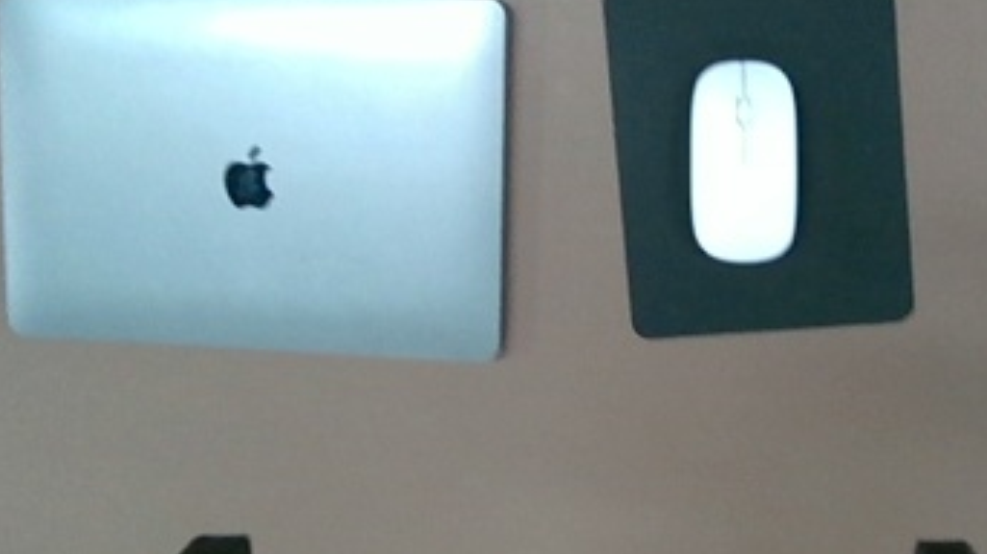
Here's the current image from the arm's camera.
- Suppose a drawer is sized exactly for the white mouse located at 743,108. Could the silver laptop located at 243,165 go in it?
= no
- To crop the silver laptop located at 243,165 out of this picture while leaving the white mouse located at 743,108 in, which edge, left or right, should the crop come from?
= left
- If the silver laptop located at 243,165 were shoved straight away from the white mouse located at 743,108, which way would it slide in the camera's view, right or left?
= left
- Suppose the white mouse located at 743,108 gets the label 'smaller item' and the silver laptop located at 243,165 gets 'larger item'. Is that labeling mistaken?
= no
